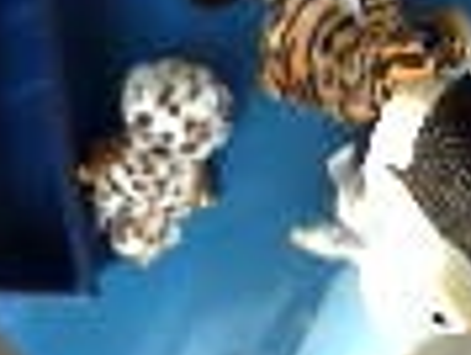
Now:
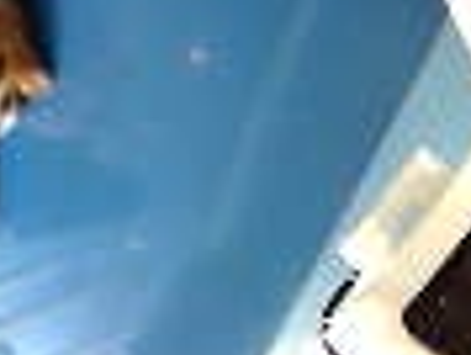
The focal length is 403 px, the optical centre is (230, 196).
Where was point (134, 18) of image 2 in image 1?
[274, 194]
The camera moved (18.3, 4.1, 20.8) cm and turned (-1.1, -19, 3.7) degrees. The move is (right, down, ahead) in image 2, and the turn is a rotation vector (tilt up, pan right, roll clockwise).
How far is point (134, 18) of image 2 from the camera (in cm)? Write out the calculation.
Match in image 1: (274, 194)
Lens distortion: too large to triangulate
Depth by eye ≈ 11.7 cm
